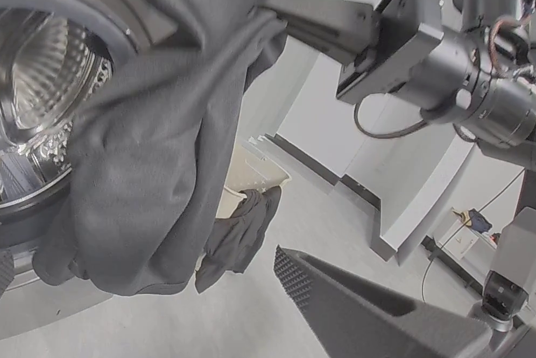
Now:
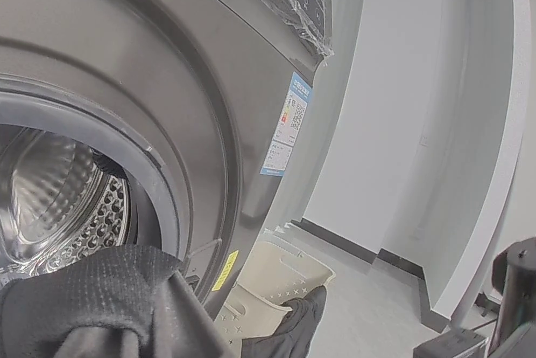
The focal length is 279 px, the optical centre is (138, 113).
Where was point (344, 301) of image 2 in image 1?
[301, 211]
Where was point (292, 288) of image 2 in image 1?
[253, 185]
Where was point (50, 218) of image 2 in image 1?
[43, 108]
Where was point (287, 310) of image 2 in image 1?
[243, 197]
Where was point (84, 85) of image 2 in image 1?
out of view
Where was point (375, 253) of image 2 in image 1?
[339, 176]
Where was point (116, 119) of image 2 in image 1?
[105, 9]
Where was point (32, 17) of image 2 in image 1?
out of view
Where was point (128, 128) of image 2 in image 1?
[114, 16]
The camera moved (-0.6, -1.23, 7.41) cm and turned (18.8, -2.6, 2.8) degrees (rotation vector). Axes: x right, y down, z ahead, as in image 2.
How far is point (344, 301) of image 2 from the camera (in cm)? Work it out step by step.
Same point in image 1: (301, 211)
Lens distortion: too large to triangulate
Depth by eye ≈ 104.7 cm
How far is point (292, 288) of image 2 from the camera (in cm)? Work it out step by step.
Same point in image 1: (253, 185)
Lens distortion: too large to triangulate
Depth by eye ≈ 68.5 cm
